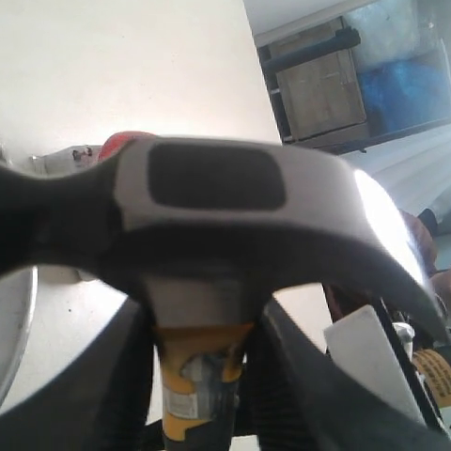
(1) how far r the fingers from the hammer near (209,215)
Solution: 2.6 inches.
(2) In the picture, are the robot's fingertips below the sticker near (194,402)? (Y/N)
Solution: N.
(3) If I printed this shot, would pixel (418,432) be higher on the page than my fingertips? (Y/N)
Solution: N.
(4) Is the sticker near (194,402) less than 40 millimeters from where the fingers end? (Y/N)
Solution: Y.
